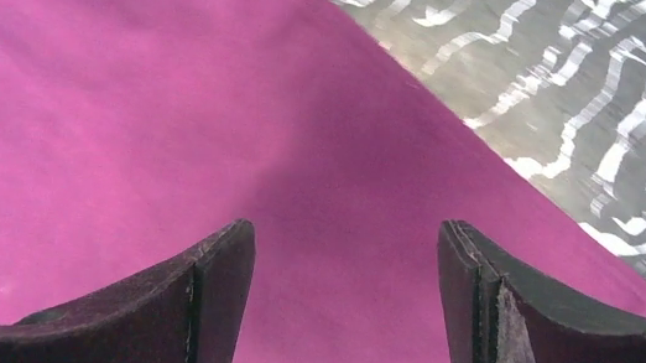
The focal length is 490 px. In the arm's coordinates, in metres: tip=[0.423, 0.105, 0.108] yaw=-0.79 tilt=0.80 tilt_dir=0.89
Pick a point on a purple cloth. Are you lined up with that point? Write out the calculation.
Purple cloth: pixel (173, 88)
Spot straight below the gripper: (369, 190)
Offset right in the picture ≈ -0.070 m
Offset up in the picture ≈ 0.044 m
Picture right, in the arm's axes = (cos(yaw), sin(yaw)) = (cos(-0.79), sin(-0.79)) = (0.704, -0.710)
Picture up, in the arm's axes = (-sin(yaw), cos(yaw)) = (0.710, 0.704)
Move = offset right × picture right + offset up × picture up = -0.070 × (0.704, -0.710) + 0.044 × (0.710, 0.704) = (-0.018, 0.081) m
Goal = tip + move = (0.423, 0.105) + (-0.018, 0.081) = (0.405, 0.186) m
Length of the move = √((-0.018)² + 0.081²) = 0.083 m
Lined up (within 0.02 m)? 0.083 ≥ 0.02, so no
